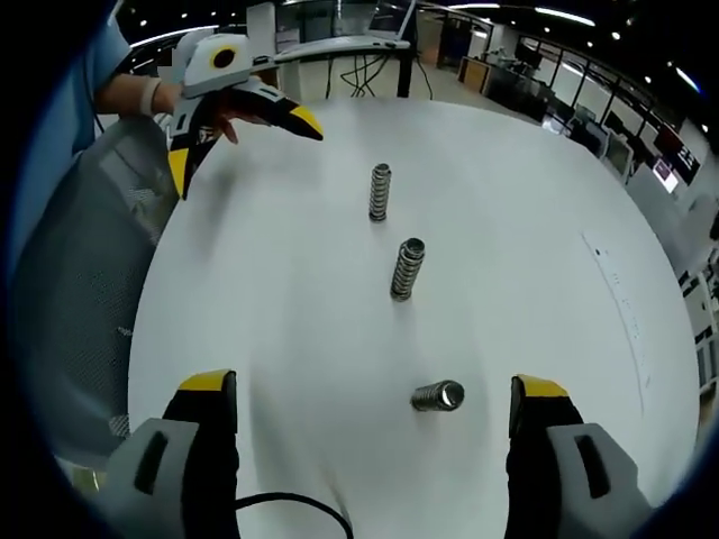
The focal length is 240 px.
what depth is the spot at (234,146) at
approximately 0.313 metres
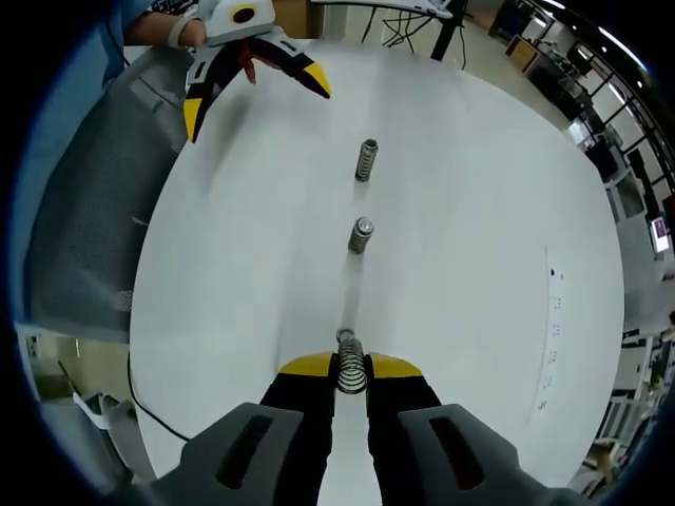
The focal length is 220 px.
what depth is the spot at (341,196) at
approximately 0.230 metres
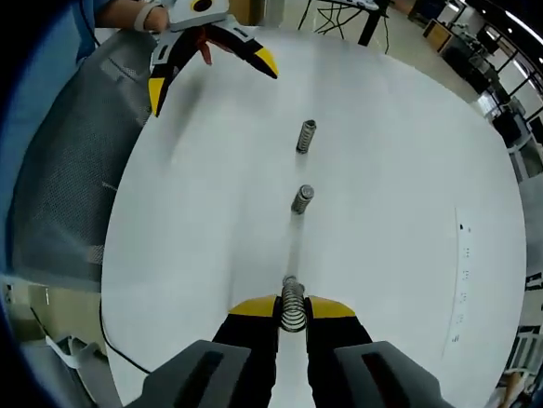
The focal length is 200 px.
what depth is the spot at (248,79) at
approximately 0.298 metres
